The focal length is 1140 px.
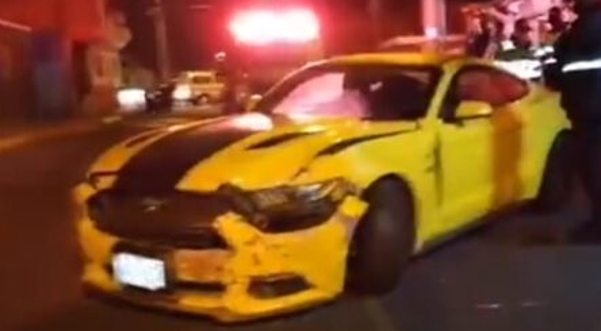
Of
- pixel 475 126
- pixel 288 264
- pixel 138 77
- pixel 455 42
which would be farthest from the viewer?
pixel 138 77

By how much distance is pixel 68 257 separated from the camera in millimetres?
8416

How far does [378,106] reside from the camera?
7.40 m

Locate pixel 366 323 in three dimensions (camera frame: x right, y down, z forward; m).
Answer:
(0.34, 0.83, 5.96)

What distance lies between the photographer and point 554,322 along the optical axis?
5845 mm

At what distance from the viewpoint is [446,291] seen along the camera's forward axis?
263 inches

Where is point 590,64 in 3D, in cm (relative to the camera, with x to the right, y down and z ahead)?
(198, -69, 765)

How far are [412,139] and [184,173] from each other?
149cm

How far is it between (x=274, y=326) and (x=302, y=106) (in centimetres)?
240

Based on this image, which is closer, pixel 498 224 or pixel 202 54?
pixel 498 224

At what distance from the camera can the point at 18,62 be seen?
34611 millimetres

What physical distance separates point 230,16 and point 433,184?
15798mm

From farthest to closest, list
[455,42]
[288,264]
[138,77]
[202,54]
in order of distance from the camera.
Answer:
1. [138,77]
2. [202,54]
3. [455,42]
4. [288,264]

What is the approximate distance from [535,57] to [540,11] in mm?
5657

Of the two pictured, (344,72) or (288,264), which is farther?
(344,72)

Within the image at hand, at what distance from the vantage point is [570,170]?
30.1 ft

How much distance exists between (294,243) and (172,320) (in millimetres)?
827

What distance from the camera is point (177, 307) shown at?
5985 mm

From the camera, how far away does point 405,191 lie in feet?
21.8

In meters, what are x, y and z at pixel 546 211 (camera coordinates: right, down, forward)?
(1.96, 0.37, 8.99)

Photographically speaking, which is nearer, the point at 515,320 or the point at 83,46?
the point at 515,320

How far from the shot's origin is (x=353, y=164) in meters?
6.21

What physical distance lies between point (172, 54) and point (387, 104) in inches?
1335
